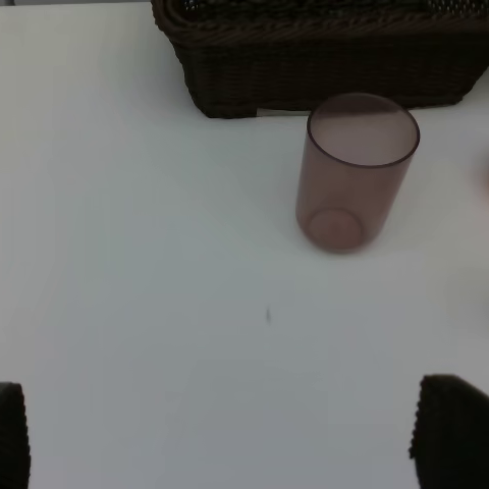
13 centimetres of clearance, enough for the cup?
Yep.

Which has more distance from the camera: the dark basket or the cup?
The dark basket.

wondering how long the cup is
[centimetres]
11.0 centimetres.

